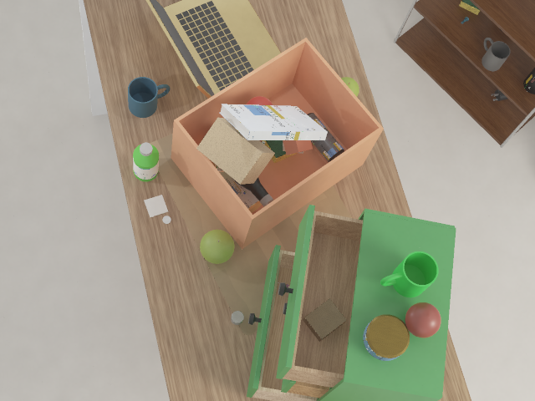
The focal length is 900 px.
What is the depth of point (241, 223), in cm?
211.2
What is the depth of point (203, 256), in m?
2.168
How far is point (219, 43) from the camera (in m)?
2.415
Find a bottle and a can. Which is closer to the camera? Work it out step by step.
Bottle: at (145, 162), depth ≈ 216.4 cm
Can: at (386, 337), depth ≈ 171.1 cm
Compare the depths: 171.1 < 216.4
Answer: can
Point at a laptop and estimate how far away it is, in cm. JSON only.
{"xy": [216, 40], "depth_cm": 241.7}
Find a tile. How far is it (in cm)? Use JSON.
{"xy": [155, 205], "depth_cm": 223.9}
